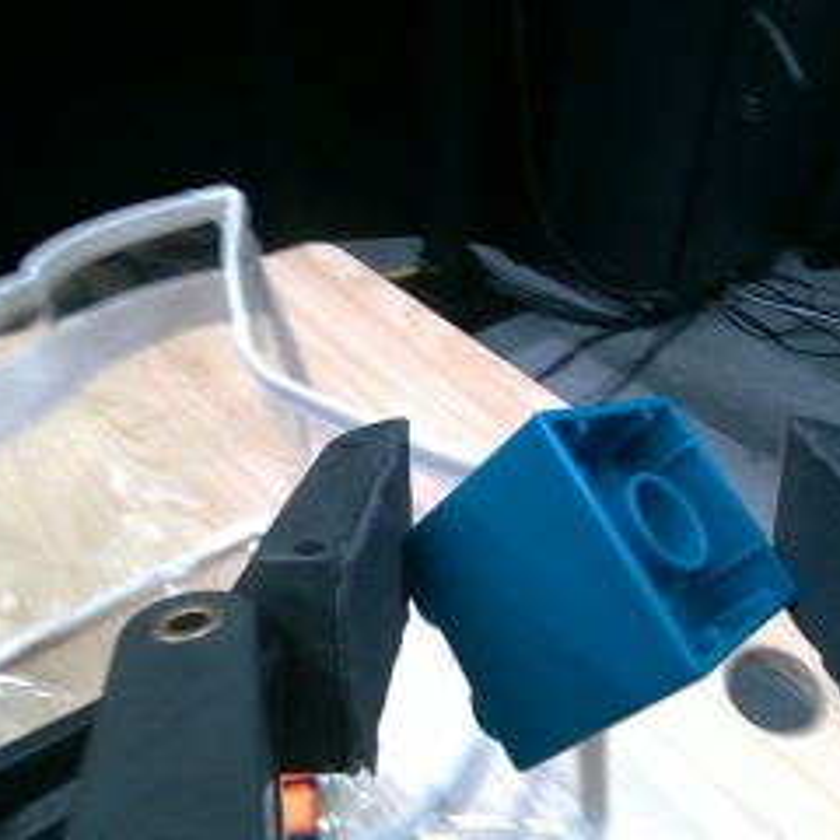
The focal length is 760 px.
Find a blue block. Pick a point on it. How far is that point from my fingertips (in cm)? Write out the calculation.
Where the fingertips would meet: pixel (592, 464), depth: about 11.2 cm
Blue block: pixel (596, 568), depth: about 7.0 cm
Ahead = object depth - fingertip depth = 7.0 - 11.2 = -4.2 cm
Right of the fingertips: about -0.3 cm
Down from the fingertips: about 0.7 cm
Distance = sqrt(ahead^2 + right^2 + down^2) = sqrt((-4.2)^2 + (-0.3)^2 + 0.7^2) = 4.3 cm
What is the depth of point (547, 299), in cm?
182.2
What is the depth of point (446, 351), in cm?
58.4
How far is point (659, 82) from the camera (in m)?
1.430
